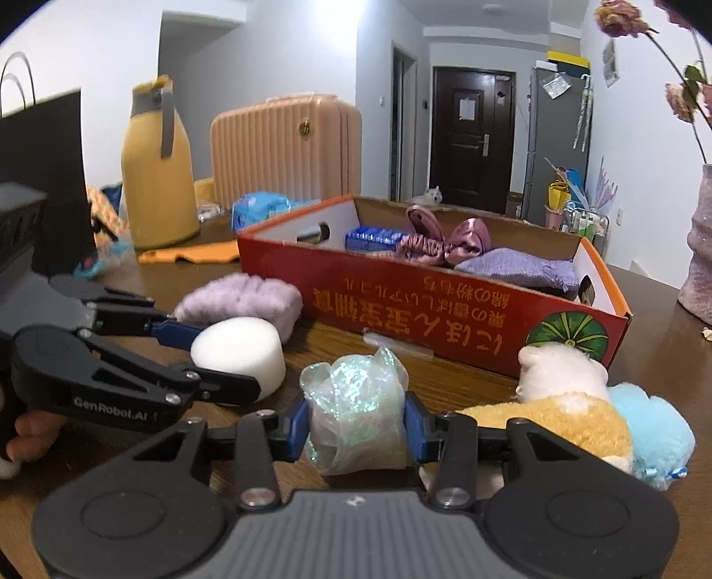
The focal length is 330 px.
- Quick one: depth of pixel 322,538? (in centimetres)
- about 4.5 centimetres
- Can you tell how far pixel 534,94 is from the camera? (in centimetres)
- about 203.0 centimetres
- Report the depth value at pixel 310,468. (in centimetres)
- about 15.8 centimetres
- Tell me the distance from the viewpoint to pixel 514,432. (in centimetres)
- about 8.2 centimetres
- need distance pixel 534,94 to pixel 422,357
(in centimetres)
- about 303.3 centimetres
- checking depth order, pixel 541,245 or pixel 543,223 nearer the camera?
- pixel 541,245
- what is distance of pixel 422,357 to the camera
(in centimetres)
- about 24.7 centimetres
